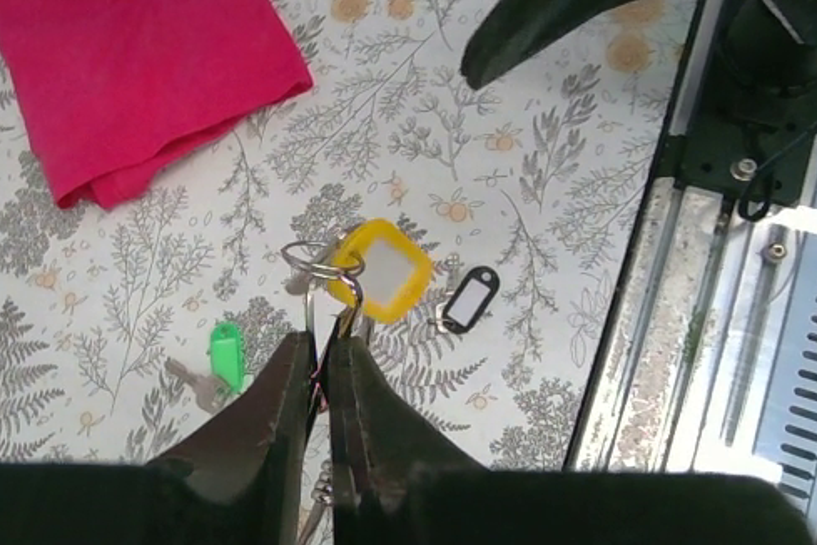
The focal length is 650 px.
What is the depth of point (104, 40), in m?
0.50
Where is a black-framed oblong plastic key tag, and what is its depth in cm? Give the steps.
Pixel: (466, 303)
Opposite edges: (450, 329), (491, 268)
Size in pixels = √((491 - 450)² + (329 - 268)²) = 73 px
Actual size ≈ 4.8 cm
Distance from the camera = focal length · actual size / size in pixels = 650 · 4.8 / 73 = 42.7 cm
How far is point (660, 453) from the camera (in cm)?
37.5
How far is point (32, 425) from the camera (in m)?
0.45
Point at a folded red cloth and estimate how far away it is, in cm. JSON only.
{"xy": [127, 15], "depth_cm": 50.3}
